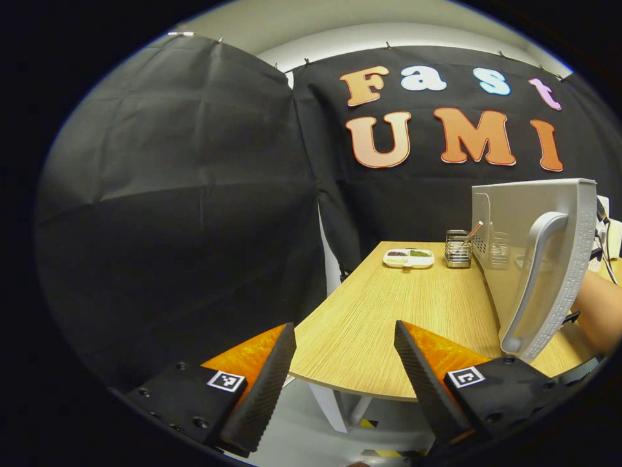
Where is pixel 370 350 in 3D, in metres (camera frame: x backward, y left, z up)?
(-0.261, -0.085, -0.205)

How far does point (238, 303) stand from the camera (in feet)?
2.216

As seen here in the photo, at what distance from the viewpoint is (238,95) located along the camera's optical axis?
0.626m

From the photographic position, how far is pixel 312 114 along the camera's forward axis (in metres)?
0.959

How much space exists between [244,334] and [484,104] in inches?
60.24

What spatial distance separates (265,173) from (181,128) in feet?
1.293

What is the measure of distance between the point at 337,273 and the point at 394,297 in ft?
2.647

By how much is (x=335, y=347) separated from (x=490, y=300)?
0.343m

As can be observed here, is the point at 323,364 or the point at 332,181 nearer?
the point at 323,364

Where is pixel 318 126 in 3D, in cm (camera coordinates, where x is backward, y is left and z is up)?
(-97.2, -2.2, 64.9)

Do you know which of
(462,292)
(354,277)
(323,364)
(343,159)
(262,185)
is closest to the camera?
(323,364)

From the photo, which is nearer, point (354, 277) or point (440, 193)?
point (354, 277)

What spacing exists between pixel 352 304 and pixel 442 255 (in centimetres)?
45.3

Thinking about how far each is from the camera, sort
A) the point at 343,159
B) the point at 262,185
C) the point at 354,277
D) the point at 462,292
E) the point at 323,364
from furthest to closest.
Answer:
the point at 343,159
the point at 262,185
the point at 354,277
the point at 462,292
the point at 323,364

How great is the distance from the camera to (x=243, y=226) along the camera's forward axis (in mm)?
686

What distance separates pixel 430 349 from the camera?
8.4 centimetres

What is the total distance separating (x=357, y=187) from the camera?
39.36 inches

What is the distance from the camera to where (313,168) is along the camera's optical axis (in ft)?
3.356

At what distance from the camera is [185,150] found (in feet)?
1.594

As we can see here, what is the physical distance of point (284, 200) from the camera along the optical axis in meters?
0.862

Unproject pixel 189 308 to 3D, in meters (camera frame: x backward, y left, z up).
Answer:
(-0.516, 0.379, -0.253)

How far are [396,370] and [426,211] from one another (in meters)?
0.822
